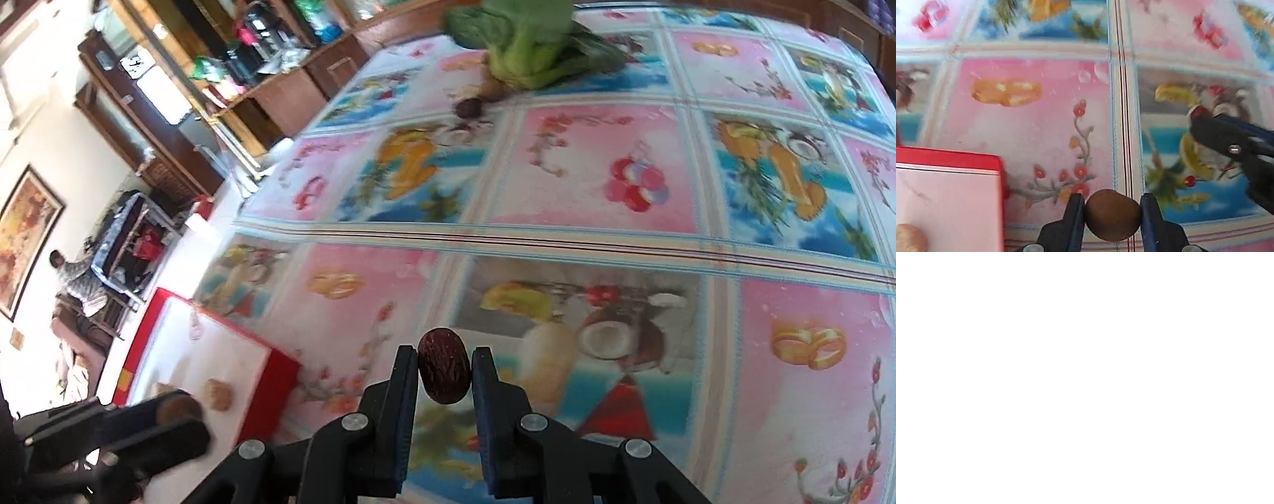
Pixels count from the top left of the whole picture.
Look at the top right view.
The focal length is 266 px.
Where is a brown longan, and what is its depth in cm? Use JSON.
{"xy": [1113, 216], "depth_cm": 10.6}
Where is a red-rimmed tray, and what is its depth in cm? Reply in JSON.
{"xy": [897, 153], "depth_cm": 11.7}
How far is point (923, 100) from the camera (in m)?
0.162
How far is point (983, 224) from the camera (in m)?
0.136
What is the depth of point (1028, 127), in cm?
17.0
